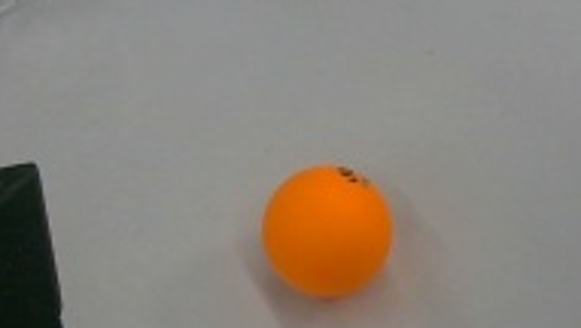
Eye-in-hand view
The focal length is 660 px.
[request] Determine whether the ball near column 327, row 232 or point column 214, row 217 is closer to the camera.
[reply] ball near column 327, row 232
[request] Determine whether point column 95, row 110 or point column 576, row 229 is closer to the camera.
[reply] point column 576, row 229
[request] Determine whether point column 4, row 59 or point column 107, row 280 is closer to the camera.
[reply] point column 107, row 280
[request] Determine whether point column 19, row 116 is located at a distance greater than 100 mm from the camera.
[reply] Yes.
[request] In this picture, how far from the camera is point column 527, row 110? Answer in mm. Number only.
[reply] 251
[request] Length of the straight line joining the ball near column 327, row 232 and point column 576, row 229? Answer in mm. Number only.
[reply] 92
